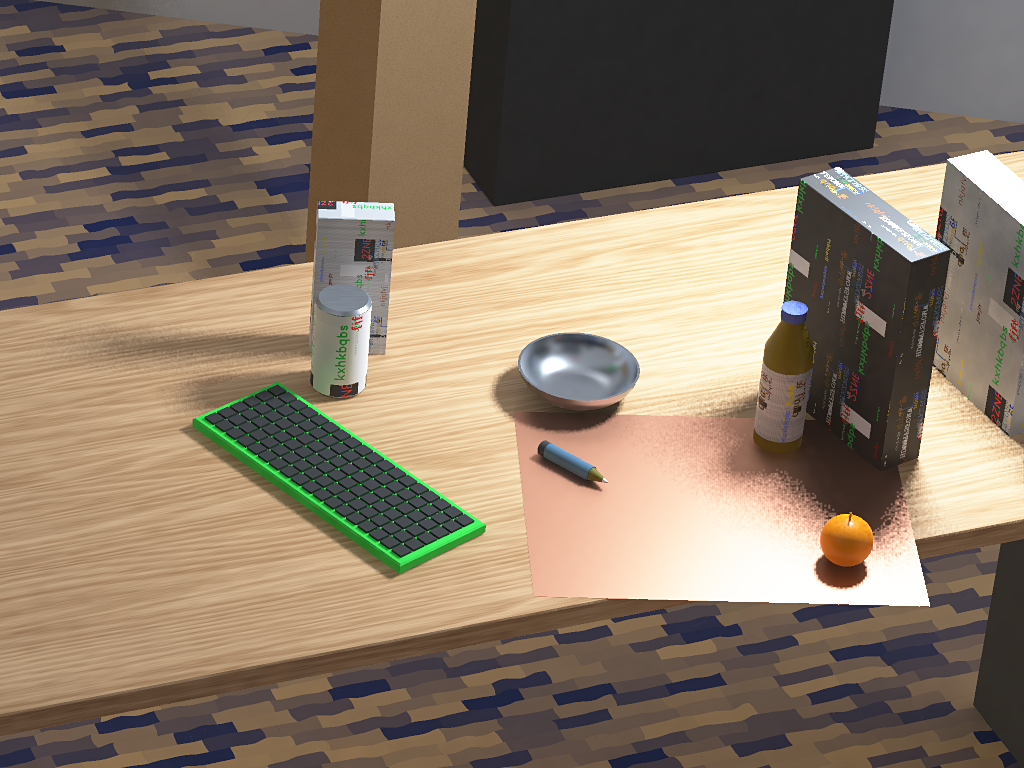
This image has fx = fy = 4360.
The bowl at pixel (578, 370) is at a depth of 5.18 metres.
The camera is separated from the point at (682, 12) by 7.22 metres.
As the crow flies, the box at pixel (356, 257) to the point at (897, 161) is 2.57 metres.
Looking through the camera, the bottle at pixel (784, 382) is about 5.02 metres away.
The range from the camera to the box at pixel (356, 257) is 5.11 metres.
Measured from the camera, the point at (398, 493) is 4.92 metres away.
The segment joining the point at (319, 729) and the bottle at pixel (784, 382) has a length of 1.32 metres.
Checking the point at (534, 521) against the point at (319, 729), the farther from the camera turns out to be the point at (319, 729).
